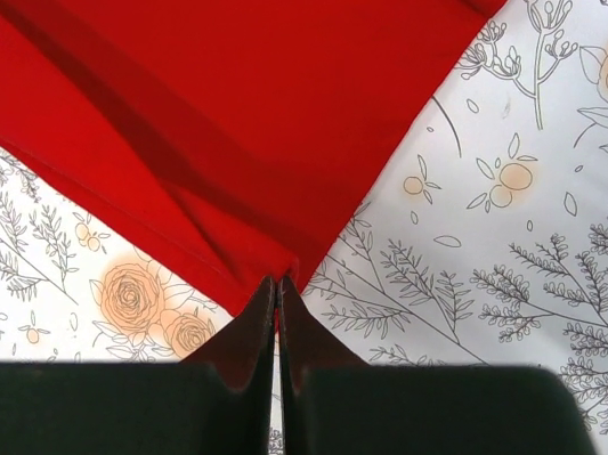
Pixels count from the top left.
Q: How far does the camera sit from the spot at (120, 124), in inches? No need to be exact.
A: 9 inches
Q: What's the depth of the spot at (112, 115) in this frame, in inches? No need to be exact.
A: 9 inches
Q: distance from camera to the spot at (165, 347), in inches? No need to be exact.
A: 10 inches
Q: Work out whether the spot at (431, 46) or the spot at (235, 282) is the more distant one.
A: the spot at (235, 282)
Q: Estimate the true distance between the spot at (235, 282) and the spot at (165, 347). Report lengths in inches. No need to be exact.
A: 2 inches
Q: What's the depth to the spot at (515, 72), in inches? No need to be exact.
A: 8 inches
